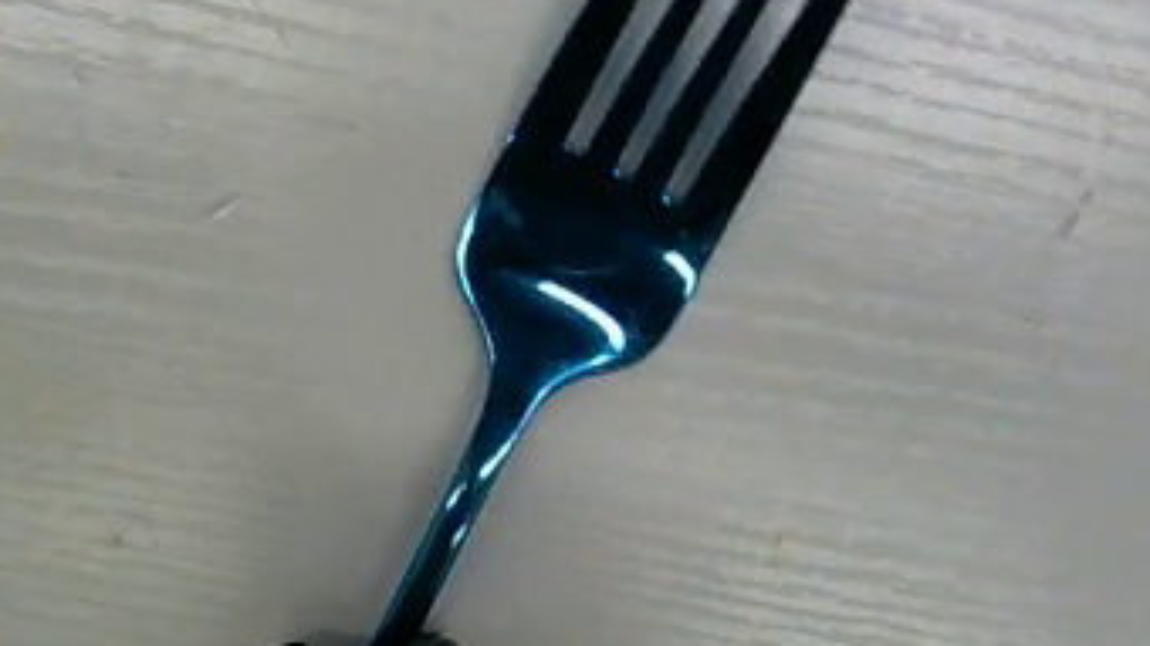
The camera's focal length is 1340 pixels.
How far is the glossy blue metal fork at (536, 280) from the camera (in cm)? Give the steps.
Actual span ≈ 2.2 cm
Edge pixels: (461, 240), (655, 344)
Apparent span = √((655 − 461)² + (344 − 240)²) = 220 px
Distance = focal length × actual span / apparent span = 1340 × 2.2 / 220 = 13.4 cm
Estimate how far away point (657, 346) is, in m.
0.14
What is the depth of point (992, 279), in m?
0.14
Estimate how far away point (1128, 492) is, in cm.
14.1
